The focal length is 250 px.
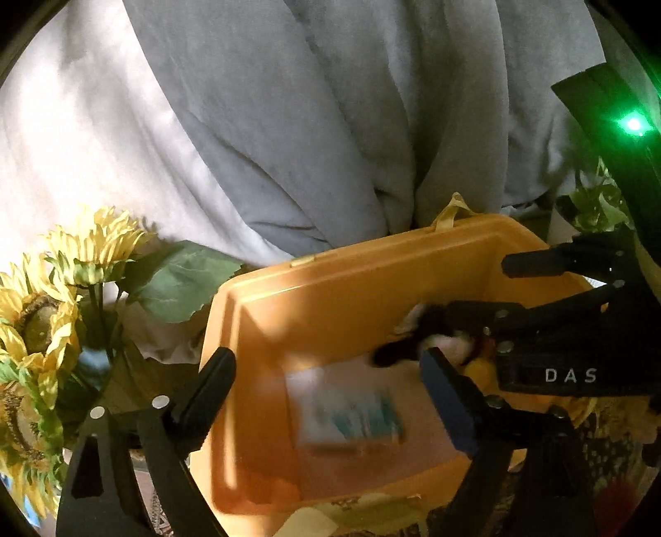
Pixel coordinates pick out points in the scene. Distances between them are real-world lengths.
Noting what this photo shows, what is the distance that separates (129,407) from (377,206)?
28.4 cm

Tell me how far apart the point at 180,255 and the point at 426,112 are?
0.259m

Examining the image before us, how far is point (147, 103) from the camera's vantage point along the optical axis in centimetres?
16.4

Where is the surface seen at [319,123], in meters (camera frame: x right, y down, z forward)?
(-0.006, -0.118, 0.165)

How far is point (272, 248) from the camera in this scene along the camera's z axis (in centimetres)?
31.8

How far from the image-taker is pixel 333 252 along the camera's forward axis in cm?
21.2

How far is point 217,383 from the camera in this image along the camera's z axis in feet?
0.298

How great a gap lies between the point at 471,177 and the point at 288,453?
11.96 inches

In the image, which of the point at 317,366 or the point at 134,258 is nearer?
the point at 134,258

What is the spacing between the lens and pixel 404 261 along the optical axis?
212mm

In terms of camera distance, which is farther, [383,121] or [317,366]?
[317,366]

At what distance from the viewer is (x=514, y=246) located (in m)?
0.194

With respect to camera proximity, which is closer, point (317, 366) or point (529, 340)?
point (529, 340)

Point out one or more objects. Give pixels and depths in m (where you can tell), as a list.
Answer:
- toy [446, 345]
- blurred teal-and-white pack [351, 413]: 0.225 m
- yellow plastic bin [330, 264]: 0.207 m

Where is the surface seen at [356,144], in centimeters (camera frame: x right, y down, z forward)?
(2.5, -11.7, 19.6)

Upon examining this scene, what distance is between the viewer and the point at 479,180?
0.201m

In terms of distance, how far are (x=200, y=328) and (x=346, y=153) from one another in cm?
28.5

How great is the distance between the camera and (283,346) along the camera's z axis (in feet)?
0.811
